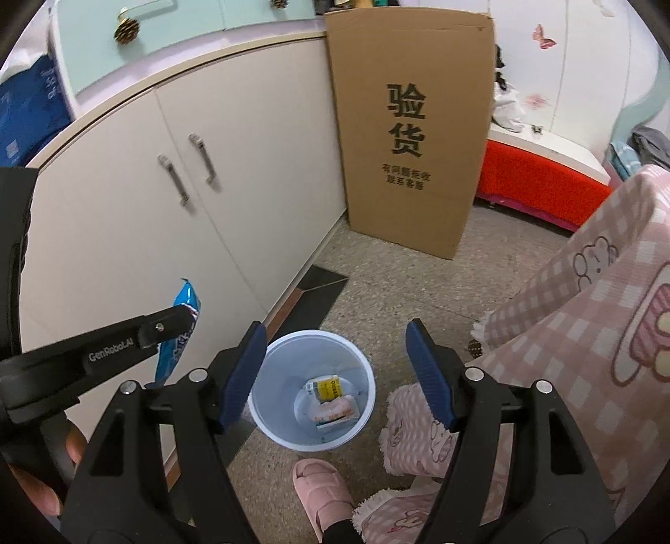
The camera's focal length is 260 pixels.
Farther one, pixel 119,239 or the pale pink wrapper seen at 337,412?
The pale pink wrapper seen at 337,412.

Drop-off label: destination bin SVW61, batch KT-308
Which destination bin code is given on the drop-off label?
The destination bin code is SVW61.

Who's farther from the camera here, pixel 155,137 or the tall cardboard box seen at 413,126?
The tall cardboard box seen at 413,126.

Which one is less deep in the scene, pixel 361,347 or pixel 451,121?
Pixel 451,121.

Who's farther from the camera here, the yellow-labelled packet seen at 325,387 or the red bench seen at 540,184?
The red bench.

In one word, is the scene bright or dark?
Bright

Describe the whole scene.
A room with a speckled grey floor has curved white cabinets on the left and a tall cardboard box with Chinese writing standing at the back. A pale round bin holding some litter sits on the floor near a foot in a pink sandal, with a pink and white checked cloth draped on the right. A black gripper with two blue-tipped jaws reaches in from the bottom, and a blue packet is visible by the cabinets.

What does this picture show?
A hand-held black gripper with blue-tipped jaws is held over the floor of a room, near a small bin, white cabinets and a checked cloth.

